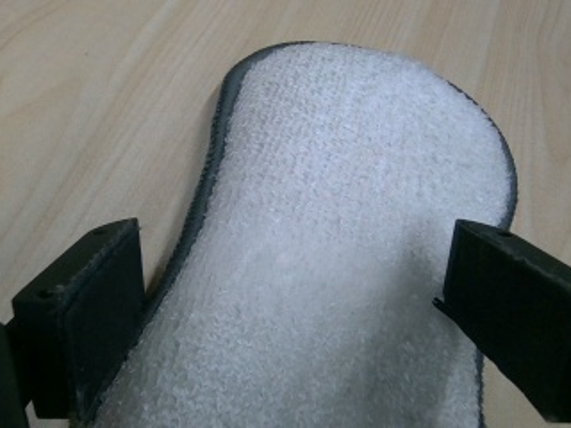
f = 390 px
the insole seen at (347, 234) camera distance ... 10.2 centimeters
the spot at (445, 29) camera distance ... 16.7 centimeters
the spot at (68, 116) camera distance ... 12.0 centimeters
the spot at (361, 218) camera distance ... 10.5 centimeters
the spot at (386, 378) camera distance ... 9.0 centimeters
